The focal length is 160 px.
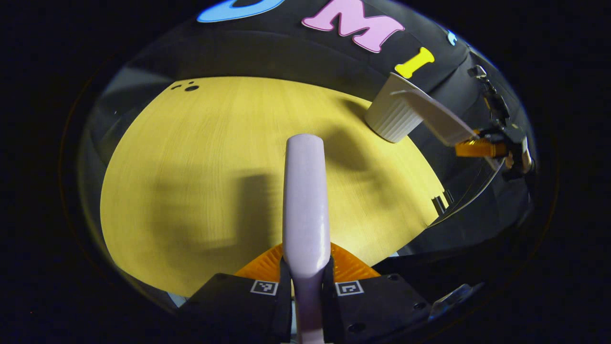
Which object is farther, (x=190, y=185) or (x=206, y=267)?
(x=190, y=185)

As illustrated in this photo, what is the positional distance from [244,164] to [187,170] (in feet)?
0.328

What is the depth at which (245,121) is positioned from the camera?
29.6 cm

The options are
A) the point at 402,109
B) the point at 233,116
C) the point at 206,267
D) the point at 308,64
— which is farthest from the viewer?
the point at 308,64

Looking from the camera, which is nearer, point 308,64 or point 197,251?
point 197,251

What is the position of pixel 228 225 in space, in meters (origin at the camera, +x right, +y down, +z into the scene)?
(-0.101, 0.075, 0.172)

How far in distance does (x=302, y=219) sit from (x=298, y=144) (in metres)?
0.078

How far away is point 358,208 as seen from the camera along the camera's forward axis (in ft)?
0.849

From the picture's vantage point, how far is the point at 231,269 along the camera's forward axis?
13.7 cm

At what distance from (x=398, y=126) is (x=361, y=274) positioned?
506 millimetres

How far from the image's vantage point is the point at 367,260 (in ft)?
0.655

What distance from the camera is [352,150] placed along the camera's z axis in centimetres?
35.7

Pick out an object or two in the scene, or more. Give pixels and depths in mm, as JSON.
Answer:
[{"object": "yellow wood-grain desktop", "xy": [200, 157], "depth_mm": 212}]

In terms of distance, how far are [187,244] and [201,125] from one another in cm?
25.6

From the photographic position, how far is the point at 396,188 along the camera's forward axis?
332 mm

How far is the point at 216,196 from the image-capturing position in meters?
0.189

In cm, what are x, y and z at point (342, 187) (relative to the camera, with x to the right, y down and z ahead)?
(6.9, 2.6, 27.7)

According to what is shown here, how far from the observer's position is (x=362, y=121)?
18.98 inches
